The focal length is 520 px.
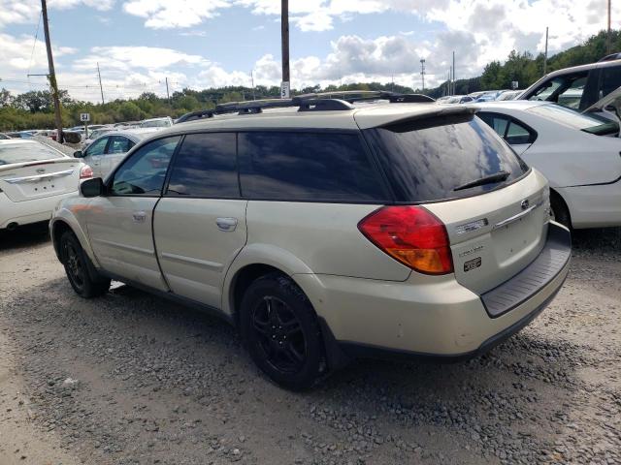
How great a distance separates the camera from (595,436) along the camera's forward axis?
2.62 m

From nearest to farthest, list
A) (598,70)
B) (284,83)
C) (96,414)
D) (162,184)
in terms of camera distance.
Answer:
1. (96,414)
2. (162,184)
3. (598,70)
4. (284,83)

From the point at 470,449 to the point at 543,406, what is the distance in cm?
59

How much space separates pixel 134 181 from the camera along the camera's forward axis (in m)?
4.24

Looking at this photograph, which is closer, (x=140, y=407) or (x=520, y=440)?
(x=520, y=440)

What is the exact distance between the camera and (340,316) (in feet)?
9.02

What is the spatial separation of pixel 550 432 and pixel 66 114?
7776cm

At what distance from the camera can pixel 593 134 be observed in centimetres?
521

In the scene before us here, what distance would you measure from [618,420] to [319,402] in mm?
1606

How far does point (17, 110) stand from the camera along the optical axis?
76.8 meters

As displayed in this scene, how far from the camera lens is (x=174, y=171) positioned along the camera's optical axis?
3.82 metres

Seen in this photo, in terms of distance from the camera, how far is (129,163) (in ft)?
14.3

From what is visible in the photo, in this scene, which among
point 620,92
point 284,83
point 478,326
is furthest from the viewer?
point 284,83

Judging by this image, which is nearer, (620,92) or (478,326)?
(478,326)

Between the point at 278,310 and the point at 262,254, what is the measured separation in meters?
0.36

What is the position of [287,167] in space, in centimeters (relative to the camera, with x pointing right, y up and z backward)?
(-14, 39, -310)

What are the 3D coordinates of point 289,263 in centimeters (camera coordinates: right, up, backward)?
(-12, -17, -289)

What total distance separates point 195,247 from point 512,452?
226cm

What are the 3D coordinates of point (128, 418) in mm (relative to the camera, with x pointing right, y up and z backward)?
(-1072, -1101, -3062)

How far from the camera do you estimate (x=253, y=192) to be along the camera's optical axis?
322 centimetres

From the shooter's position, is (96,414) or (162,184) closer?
(96,414)

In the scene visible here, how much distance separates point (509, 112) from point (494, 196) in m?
3.27

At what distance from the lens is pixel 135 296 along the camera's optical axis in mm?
5180
